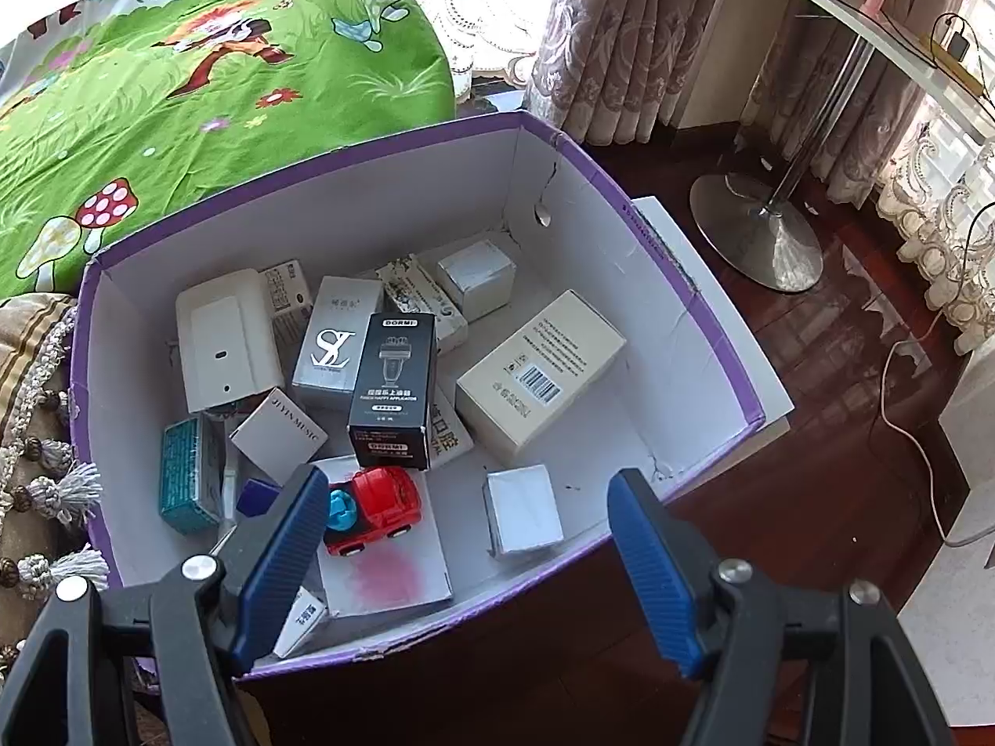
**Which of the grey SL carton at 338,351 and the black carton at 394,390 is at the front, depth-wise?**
black carton

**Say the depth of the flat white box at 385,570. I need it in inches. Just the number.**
8.9

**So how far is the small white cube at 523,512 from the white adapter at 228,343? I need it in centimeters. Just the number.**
19.2

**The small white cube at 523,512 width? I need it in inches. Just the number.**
1.4

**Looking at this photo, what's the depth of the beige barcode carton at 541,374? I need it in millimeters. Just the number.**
268

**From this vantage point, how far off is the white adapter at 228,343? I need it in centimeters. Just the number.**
25.8

